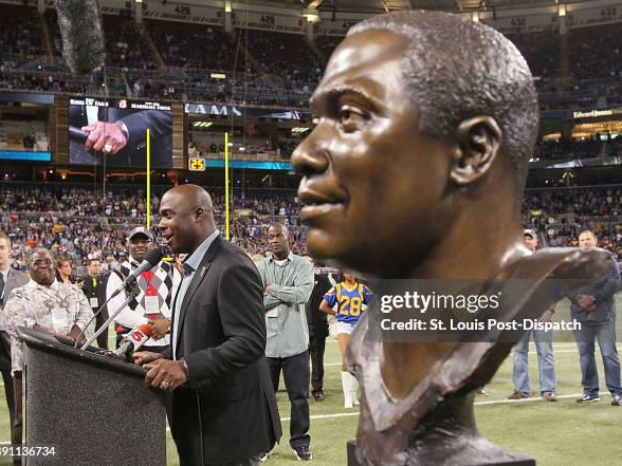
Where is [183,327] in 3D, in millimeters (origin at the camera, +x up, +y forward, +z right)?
(-348, 2796, -471)

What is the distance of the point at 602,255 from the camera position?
3.40 ft

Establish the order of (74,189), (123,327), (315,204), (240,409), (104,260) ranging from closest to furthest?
1. (315,204)
2. (240,409)
3. (123,327)
4. (104,260)
5. (74,189)

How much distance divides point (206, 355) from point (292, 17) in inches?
1307

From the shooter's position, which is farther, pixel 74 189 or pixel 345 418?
pixel 74 189

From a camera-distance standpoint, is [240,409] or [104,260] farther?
[104,260]

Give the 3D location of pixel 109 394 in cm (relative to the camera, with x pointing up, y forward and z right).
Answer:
(-53, 247, -66)

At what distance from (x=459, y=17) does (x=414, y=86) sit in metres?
0.19

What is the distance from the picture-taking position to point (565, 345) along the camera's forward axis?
422 inches

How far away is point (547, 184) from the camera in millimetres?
34421

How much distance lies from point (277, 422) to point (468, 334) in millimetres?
2037

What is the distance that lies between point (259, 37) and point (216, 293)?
107 feet

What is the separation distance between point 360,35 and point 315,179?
0.74ft

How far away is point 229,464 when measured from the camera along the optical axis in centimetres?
273

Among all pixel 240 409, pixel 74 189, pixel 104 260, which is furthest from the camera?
pixel 74 189

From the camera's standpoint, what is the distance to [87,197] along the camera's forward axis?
28.2m

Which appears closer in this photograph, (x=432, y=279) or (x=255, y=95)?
(x=432, y=279)

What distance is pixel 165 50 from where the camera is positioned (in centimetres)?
3246

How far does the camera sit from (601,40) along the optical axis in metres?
32.5

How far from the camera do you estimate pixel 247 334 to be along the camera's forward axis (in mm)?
2699

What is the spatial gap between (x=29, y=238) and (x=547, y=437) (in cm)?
2164

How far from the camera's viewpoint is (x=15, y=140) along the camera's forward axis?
28.1 meters

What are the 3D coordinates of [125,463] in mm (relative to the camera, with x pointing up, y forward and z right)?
(-751, 2464, -604)
